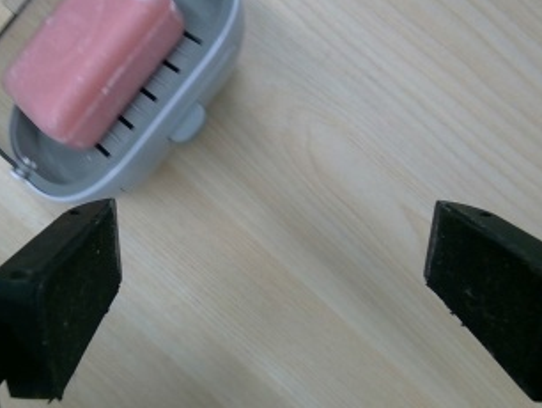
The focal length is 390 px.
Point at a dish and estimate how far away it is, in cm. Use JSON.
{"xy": [206, 66], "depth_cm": 17.3}
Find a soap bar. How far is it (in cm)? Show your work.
Position in the image: (91, 57)
Edge pixels: (49, 17), (138, 89)
Span in pixels = sqrt((138 - 49)^2 + (89 - 17)^2) = 114 px
Real span: about 4.9 cm
Depth = focal length * real span / span in pixels = 390 * 4.9 / 114 = 16.8 cm
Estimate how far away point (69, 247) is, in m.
0.074
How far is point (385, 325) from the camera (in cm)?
21.4
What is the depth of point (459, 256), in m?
0.087
